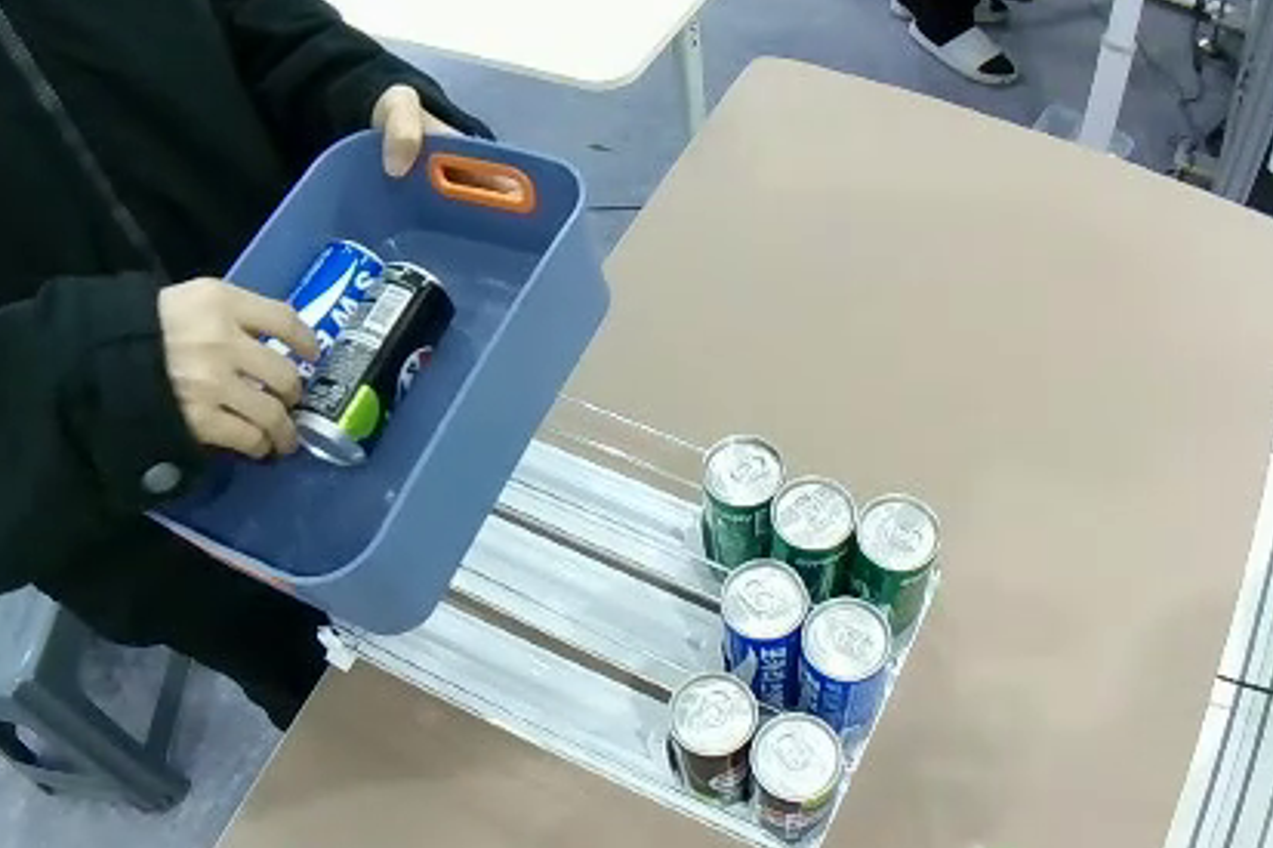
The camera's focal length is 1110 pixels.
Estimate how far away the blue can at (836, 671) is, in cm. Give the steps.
True size ≈ 4.7 cm
Endpoints: (804, 670), (887, 673)
Size in pixels = √((887 − 804)² + (673 − 670)²) = 83 px
Distance from the camera = focal length × true size / size in pixels = 1110 × 4.7 / 83 = 62.9 cm
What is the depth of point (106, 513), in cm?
56.0
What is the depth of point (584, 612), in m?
0.80
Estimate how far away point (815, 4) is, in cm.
255.0
